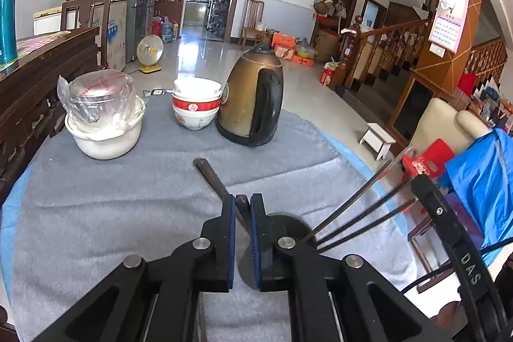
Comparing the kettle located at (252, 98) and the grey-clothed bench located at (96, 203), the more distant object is the kettle.
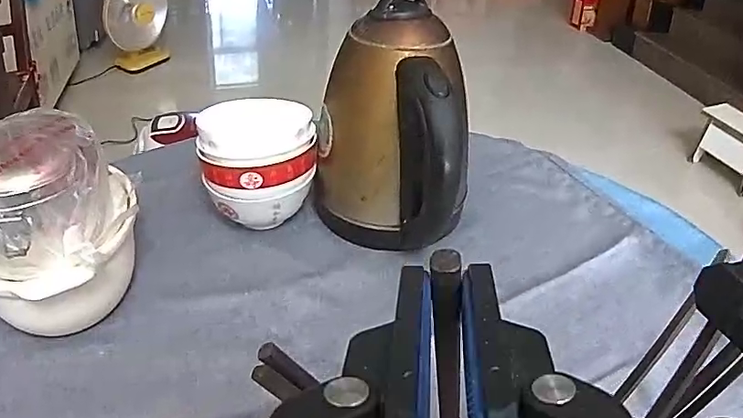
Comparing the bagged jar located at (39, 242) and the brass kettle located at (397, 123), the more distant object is the brass kettle.
